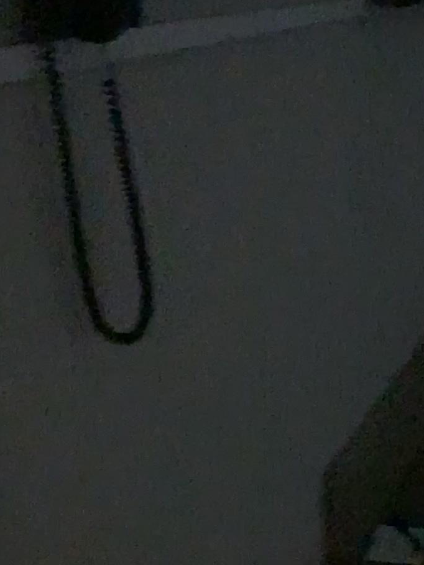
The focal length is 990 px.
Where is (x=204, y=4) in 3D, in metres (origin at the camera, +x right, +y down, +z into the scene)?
(-0.01, -0.41, 1.47)

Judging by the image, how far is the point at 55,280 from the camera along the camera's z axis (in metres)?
1.07

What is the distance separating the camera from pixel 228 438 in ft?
5.02

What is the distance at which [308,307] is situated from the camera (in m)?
1.85

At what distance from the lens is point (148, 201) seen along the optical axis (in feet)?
4.16

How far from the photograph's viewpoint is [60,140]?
3.38ft

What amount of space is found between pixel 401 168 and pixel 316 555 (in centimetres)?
105

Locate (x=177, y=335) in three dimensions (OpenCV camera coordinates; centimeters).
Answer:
(-5, 7, 135)

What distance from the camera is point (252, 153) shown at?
5.30 feet

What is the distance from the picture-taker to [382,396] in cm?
227

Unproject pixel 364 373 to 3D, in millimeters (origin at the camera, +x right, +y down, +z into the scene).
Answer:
(332, 199, 2156)

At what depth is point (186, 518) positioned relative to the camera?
1.40m

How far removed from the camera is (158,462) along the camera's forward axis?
1.33 m
